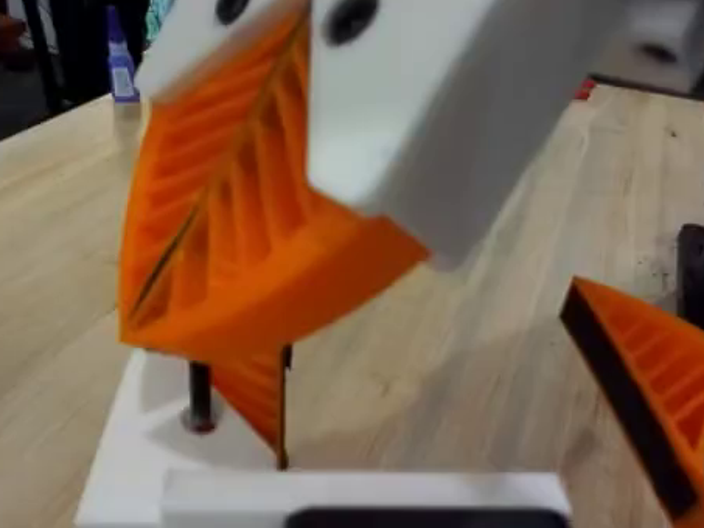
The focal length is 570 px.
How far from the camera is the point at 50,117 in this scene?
103.95 inches

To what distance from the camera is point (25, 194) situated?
0.54 meters

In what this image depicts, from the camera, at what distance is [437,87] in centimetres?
8.6

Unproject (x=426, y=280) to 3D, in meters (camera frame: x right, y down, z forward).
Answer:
(0.061, 0.014, 0.480)

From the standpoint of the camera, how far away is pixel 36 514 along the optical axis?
0.28 metres

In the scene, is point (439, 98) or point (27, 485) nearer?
point (439, 98)

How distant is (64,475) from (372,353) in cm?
21.2

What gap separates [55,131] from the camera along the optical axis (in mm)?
655

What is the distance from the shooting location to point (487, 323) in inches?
17.53

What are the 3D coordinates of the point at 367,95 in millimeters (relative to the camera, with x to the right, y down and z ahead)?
(2, -27, 92)

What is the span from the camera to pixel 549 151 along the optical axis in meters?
0.70

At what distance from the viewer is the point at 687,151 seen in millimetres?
732

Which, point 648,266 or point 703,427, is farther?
point 648,266

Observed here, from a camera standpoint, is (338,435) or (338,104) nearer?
(338,104)

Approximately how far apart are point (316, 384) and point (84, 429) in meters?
0.15

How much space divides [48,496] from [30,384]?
88mm

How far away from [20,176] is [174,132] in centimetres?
52.4
